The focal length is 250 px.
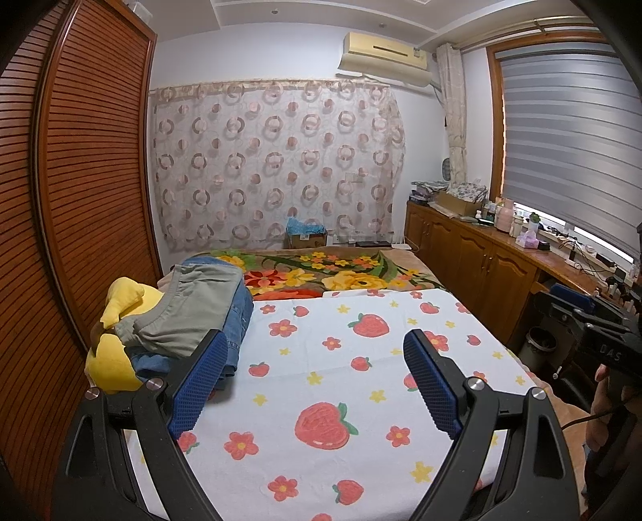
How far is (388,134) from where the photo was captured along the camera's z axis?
75.10 inches

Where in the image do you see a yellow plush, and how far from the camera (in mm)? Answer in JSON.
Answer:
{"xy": [116, 353], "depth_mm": 397}

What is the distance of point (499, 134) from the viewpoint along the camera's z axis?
1.309m

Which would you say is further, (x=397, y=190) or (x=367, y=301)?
(x=397, y=190)

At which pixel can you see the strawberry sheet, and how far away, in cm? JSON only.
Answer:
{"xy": [321, 361], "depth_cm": 37.4}

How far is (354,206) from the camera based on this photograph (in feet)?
6.911

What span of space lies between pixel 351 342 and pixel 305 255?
3.514 feet

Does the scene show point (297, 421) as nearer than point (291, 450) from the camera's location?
No

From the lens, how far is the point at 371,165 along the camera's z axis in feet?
6.537

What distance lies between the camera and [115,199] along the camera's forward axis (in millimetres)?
766

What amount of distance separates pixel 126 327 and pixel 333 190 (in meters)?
1.969

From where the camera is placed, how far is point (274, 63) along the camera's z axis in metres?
1.557

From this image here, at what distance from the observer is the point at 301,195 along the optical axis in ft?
6.623

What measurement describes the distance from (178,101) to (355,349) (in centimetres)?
231.6

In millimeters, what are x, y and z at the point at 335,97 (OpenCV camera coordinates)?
(179, -1471, 1739)

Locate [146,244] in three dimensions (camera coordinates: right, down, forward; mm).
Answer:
(-872, -127, 1066)

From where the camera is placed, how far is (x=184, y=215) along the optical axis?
1949 mm

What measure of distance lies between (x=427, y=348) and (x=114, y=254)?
1111 mm

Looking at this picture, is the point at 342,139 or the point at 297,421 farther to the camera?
the point at 342,139
